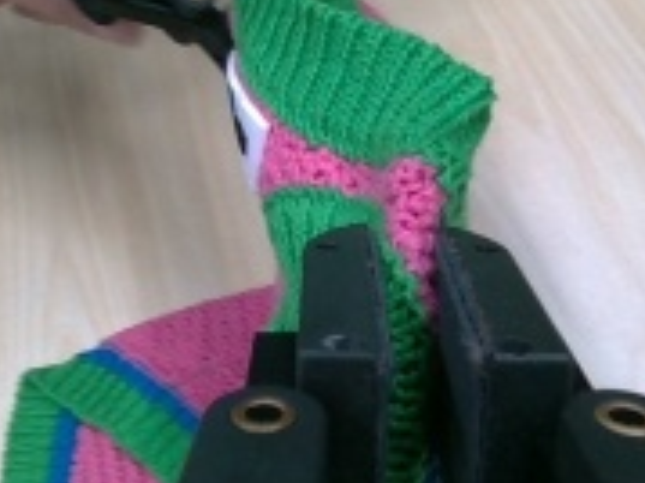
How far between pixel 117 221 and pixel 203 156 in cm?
4.3

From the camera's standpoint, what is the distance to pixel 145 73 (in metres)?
0.345

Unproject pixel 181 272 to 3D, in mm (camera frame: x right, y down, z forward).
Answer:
(-51, 11, 286)

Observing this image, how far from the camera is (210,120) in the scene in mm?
324

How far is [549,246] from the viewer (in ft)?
0.894

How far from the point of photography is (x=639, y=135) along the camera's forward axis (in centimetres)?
29.3

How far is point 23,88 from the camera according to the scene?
0.349 meters

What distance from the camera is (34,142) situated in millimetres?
331

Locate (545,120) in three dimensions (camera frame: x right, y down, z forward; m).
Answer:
(0.086, -0.047, 0.303)

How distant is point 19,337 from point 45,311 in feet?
0.040

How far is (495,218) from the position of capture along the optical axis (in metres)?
0.282

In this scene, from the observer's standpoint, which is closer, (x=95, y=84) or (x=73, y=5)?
(x=73, y=5)

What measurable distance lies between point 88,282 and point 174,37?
0.369 feet

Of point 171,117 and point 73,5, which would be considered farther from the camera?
point 171,117

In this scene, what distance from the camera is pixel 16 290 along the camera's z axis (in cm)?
29.1

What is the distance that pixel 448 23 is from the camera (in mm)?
338

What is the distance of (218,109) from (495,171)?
11.7 cm

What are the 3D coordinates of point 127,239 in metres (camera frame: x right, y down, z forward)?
(-0.074, -0.001, 0.297)

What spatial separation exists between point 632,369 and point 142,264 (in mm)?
172

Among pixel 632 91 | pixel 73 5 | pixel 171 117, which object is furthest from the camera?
pixel 171 117

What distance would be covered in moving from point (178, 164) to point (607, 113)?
169mm

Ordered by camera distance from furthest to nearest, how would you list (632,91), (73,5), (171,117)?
(171,117) → (632,91) → (73,5)
